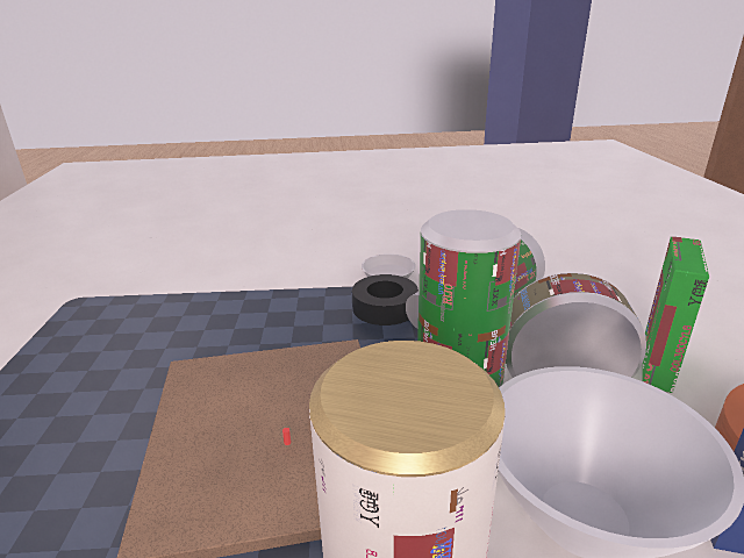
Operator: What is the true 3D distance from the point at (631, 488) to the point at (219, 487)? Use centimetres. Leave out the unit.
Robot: 22
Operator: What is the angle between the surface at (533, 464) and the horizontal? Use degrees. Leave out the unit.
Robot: 56
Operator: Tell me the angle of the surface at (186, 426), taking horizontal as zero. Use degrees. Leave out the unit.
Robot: 0
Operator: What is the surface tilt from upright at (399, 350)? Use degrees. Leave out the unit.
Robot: 90
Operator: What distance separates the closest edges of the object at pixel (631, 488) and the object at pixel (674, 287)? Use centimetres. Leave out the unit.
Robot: 8
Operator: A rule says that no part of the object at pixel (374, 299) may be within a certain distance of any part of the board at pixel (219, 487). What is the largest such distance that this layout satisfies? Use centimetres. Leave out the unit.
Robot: 4
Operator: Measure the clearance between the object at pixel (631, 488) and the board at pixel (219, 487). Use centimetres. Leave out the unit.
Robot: 5
